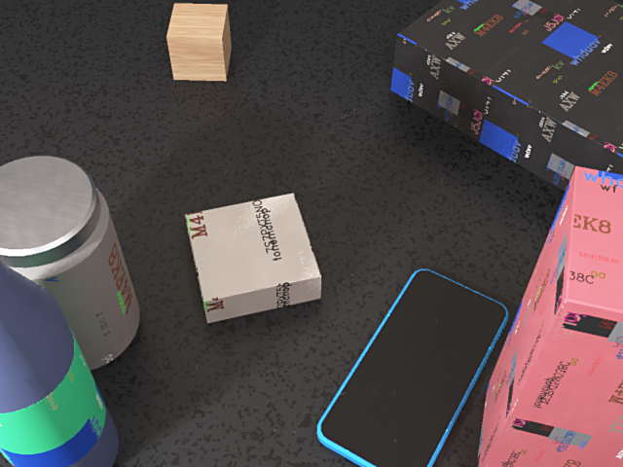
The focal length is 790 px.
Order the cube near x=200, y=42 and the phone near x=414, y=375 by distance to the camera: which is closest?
phone
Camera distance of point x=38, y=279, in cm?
41.9
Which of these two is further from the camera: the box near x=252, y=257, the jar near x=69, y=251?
box
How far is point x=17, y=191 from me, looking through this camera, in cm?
43.0
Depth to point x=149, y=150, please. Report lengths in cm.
62.9
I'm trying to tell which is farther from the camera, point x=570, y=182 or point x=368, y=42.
point x=368, y=42
